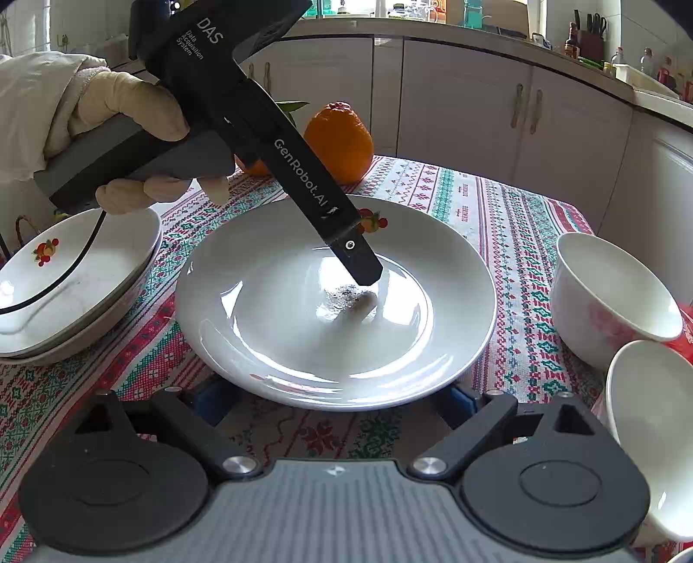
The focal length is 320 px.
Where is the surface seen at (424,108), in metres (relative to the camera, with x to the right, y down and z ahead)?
(0.257, -0.551, 0.801)

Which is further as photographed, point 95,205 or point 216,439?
point 95,205

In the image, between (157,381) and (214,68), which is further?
(157,381)

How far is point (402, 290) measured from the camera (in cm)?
18.1

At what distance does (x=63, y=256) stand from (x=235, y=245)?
191mm

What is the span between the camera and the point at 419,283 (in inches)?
7.30

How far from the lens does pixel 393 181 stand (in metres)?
0.36

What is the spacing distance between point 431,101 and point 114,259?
0.90 metres

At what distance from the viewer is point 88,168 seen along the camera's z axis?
5.24 inches

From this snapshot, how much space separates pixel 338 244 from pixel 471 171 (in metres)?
0.91

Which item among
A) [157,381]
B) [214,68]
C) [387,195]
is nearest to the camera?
[214,68]

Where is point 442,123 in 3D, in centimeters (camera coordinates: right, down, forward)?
(31.1, -51.2, 81.4)

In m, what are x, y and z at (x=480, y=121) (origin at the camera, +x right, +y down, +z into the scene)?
(0.422, -0.511, 0.771)

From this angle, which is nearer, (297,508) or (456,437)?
(297,508)

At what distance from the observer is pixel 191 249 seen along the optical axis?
0.24m

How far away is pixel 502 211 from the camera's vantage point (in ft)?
1.04

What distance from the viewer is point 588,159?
698 mm

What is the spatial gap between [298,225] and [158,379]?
12.7 centimetres

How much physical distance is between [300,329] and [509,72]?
0.94 metres

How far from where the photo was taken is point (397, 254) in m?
0.20

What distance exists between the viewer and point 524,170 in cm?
81.3

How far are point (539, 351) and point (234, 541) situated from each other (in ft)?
0.65

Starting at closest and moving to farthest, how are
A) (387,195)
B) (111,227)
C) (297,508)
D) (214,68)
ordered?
(297,508) < (214,68) < (111,227) < (387,195)
